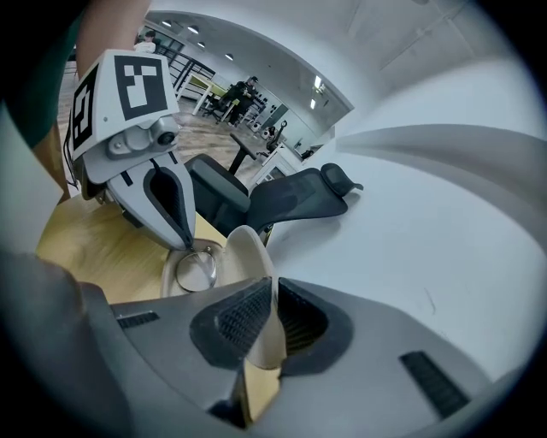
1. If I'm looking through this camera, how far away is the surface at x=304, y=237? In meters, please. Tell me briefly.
The surface at x=304, y=237 lies at roughly 0.839 m from the camera.
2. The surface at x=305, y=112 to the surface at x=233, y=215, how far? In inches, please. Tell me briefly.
Between the surface at x=305, y=112 and the surface at x=233, y=215, the distance is 246.9 in.
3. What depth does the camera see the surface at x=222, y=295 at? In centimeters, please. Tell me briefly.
In this image, the depth of the surface at x=222, y=295 is roughly 7.0 cm.
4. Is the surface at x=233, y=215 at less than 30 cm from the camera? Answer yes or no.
no
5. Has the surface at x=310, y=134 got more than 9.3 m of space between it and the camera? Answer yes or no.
no
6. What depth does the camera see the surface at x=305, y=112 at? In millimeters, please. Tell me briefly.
The surface at x=305, y=112 is at a depth of 4642 mm.
